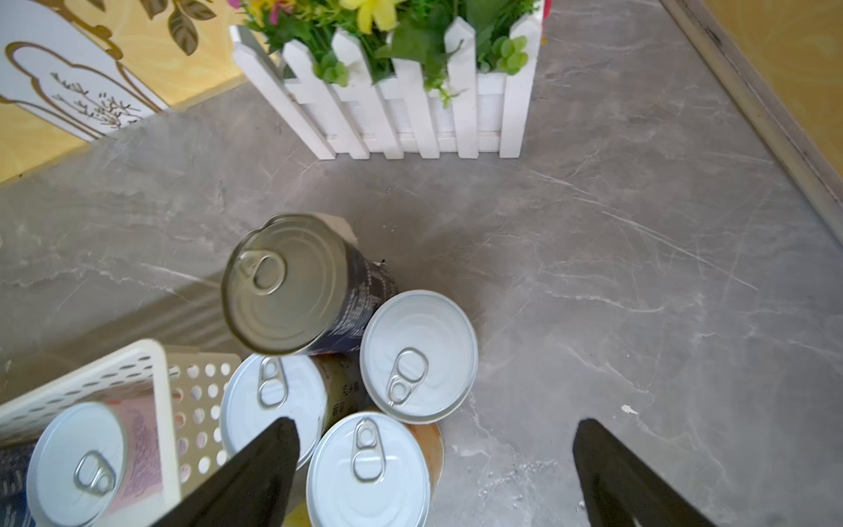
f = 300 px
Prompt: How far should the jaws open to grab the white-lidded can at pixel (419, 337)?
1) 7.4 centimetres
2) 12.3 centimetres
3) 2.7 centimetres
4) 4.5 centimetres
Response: 1) 7.4 centimetres

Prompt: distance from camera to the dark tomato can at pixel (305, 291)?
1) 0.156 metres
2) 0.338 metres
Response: 1) 0.156 metres

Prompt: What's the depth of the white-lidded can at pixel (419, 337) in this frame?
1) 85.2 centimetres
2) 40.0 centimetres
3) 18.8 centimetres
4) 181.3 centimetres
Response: 3) 18.8 centimetres

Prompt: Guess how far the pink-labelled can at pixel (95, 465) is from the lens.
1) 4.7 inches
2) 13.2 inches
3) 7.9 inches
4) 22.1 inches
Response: 3) 7.9 inches

